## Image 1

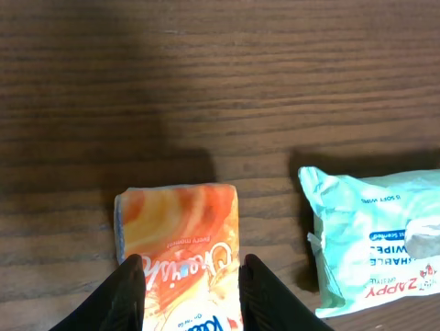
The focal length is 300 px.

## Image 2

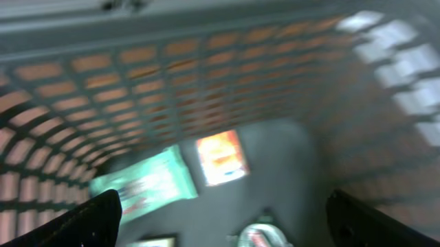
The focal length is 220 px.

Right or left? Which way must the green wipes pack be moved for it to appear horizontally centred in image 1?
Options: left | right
left
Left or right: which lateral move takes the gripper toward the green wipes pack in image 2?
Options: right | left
left
